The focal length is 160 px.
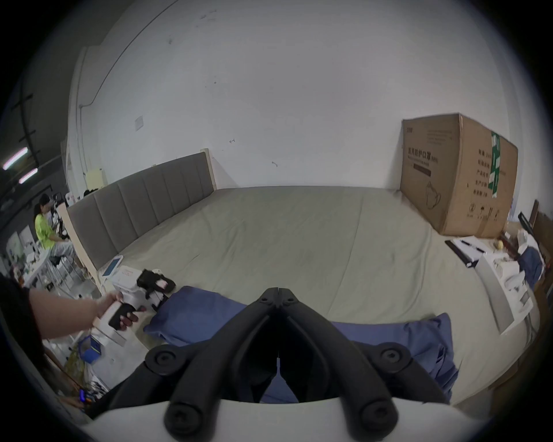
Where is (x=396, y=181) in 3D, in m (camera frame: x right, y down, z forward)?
(0.848, -0.283, 0.935)

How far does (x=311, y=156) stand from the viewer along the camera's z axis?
1.06 m

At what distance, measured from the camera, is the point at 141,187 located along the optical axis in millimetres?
720

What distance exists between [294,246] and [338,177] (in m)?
0.77

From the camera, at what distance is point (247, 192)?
3.787 feet

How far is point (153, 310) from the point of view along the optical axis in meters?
0.30

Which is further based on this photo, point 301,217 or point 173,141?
point 173,141

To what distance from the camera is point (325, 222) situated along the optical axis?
0.64m

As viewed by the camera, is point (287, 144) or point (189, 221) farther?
point (287, 144)

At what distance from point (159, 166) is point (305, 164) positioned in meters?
0.98

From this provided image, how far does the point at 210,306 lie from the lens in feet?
1.13

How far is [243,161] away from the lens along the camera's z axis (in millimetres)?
1225

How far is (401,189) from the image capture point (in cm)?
91.5

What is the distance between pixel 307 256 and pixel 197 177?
1088mm

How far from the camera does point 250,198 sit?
101.0cm

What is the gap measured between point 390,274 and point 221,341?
455 mm

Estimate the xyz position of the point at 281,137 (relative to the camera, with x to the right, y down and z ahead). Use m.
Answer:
(0.038, -0.589, 1.056)

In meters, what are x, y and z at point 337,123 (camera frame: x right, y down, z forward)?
(0.397, -0.641, 0.897)

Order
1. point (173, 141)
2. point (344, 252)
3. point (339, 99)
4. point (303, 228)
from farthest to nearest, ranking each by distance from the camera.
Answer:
1. point (173, 141)
2. point (339, 99)
3. point (303, 228)
4. point (344, 252)

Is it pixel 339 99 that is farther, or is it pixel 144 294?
pixel 339 99

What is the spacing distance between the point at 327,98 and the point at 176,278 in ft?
4.06

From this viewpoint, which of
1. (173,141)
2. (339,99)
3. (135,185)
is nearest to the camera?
(135,185)
